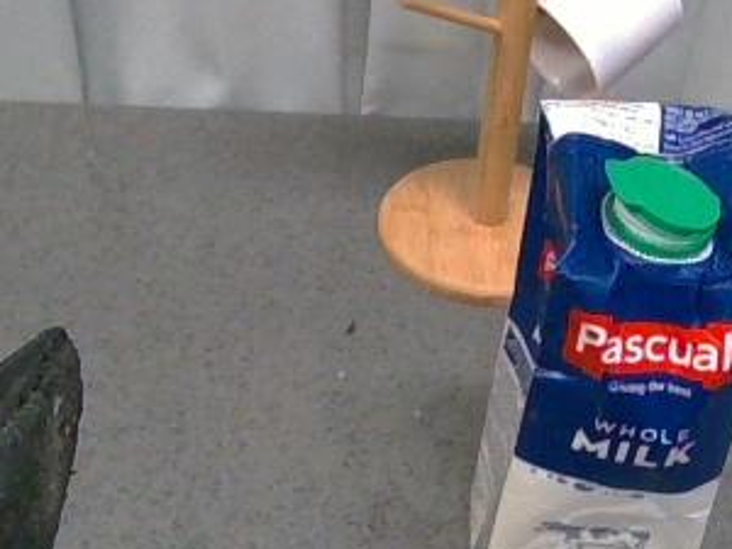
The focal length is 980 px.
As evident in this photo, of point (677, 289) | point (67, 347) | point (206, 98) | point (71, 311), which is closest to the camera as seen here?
point (67, 347)

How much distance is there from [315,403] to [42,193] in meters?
0.243

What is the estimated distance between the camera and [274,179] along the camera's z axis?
62.6cm

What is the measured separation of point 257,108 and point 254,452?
12.33 inches

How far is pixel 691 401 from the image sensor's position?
281 millimetres

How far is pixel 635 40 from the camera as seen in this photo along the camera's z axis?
0.502 m

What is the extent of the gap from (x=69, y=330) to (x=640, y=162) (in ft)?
1.092

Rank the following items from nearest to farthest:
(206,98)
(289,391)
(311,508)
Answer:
(311,508) → (289,391) → (206,98)

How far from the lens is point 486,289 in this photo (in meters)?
0.534

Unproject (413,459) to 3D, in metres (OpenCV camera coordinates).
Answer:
(0.022, 0.084, 0.455)

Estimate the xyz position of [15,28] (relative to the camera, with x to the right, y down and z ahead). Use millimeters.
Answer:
(-241, -169, 663)

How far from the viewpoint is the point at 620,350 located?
275mm

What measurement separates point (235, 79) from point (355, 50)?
0.284 feet

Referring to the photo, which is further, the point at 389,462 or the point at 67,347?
the point at 389,462

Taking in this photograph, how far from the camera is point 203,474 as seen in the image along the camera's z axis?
1.452ft

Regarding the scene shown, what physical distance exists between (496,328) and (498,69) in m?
0.138

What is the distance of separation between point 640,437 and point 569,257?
6.0 cm

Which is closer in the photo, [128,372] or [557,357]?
[557,357]

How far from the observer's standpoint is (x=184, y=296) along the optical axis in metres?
0.536

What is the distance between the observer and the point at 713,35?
2.182 ft

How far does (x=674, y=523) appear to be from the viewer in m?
0.323

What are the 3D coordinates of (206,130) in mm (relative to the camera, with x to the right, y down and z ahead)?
(-109, -99, 667)

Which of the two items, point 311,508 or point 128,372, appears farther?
point 128,372
